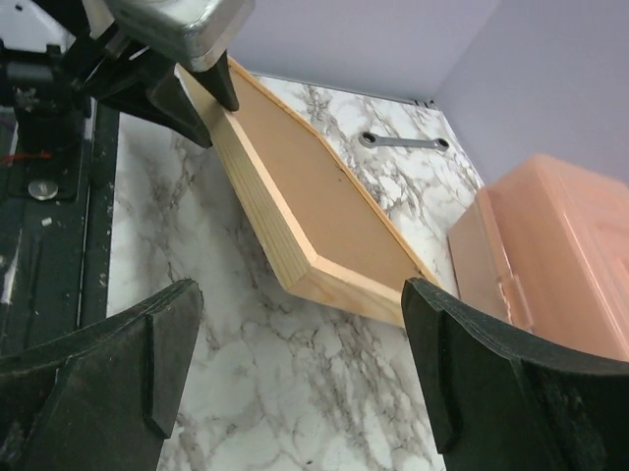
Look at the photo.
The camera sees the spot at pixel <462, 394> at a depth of 0.09 metres.
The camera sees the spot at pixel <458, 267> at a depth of 0.64 metres.
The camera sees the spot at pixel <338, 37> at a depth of 0.79 metres.
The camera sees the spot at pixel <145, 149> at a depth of 0.56 metres.
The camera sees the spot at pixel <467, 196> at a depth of 0.79 metres.
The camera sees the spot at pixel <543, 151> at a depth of 0.72 metres.
